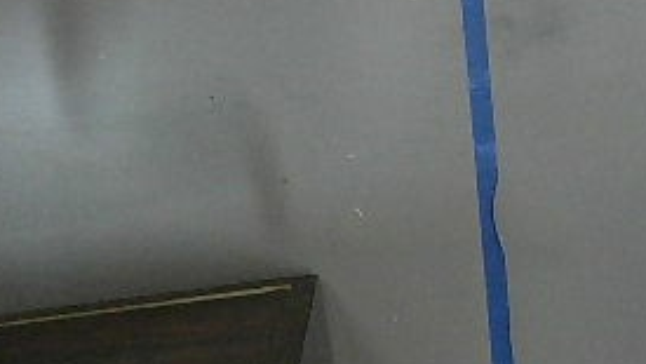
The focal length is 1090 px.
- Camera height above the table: 478 millimetres
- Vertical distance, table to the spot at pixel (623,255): 0 millimetres
